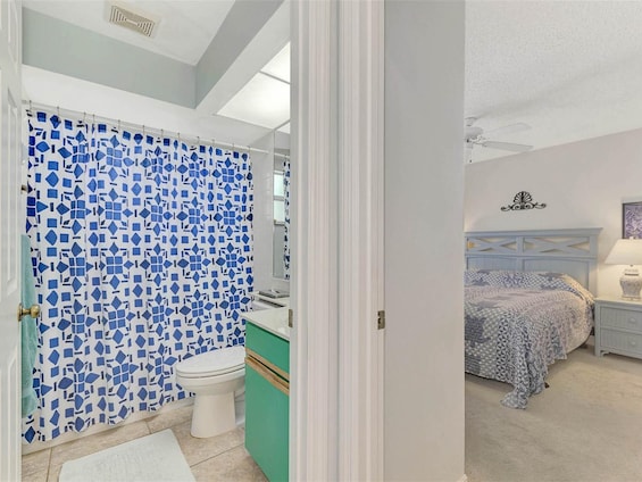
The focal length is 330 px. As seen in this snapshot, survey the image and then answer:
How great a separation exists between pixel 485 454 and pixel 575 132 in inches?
136

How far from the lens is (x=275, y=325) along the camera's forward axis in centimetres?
151

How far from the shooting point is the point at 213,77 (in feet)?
7.04

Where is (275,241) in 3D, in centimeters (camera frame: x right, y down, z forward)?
(-36, 0, 266)

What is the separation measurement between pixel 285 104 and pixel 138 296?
1687mm

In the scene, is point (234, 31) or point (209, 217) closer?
point (234, 31)

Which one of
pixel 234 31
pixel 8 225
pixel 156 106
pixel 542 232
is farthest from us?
pixel 542 232

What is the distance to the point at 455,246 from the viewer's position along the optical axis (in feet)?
4.46

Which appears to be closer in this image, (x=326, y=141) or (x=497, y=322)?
(x=326, y=141)

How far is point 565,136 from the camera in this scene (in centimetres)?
362

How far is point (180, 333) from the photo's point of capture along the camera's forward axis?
2.47m

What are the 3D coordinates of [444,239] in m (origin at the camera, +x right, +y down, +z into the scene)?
(0.50, -0.01, 1.31)

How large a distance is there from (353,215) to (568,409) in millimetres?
2364

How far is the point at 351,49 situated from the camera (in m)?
1.00

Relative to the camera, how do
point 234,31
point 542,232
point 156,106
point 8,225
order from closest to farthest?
1. point 8,225
2. point 234,31
3. point 156,106
4. point 542,232

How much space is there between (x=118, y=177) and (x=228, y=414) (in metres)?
1.70

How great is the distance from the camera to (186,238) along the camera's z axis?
8.18ft

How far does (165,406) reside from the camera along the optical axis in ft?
7.80

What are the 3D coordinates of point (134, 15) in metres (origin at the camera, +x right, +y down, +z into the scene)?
(-1.04, -1.27, 1.90)

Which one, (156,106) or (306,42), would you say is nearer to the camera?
(306,42)

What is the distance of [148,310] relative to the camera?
234 cm

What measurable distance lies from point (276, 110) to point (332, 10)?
4.93ft

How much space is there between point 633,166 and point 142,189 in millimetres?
4644
